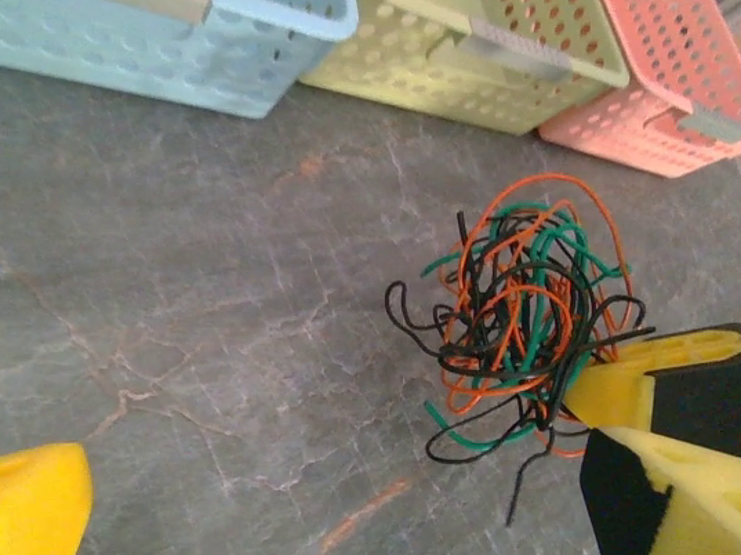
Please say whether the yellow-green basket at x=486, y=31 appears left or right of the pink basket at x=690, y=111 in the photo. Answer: left
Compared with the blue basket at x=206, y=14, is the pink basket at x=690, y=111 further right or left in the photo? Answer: right
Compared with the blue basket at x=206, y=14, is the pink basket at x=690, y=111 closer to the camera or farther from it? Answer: farther
